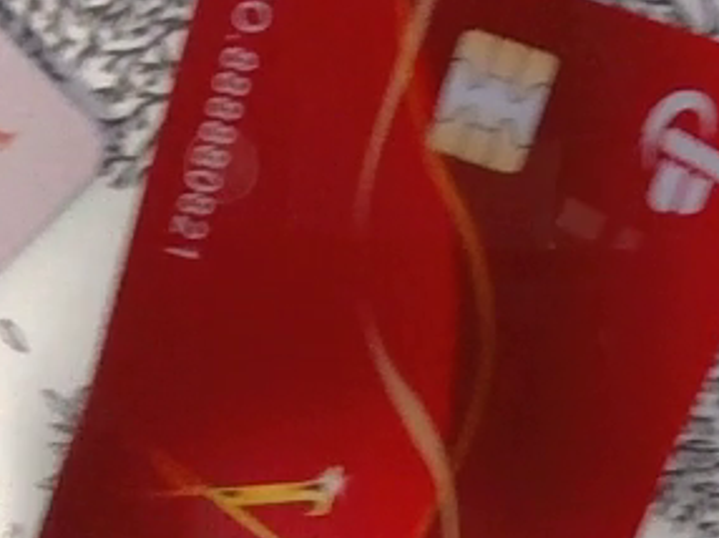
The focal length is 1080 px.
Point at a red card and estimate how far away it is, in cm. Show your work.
Pixel: (476, 174)
Edges: (117, 303), (654, 482)
Size in the image = √((654 - 117)² + (482 - 303)²) = 566 px
Physical size ≈ 5.4 cm
Depth = focal length · physical size / size in the image = 1080 · 5.4 / 566 = 10.3 cm
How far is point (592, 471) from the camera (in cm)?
10.3
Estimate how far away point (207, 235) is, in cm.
10.0
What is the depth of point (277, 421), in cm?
10.3
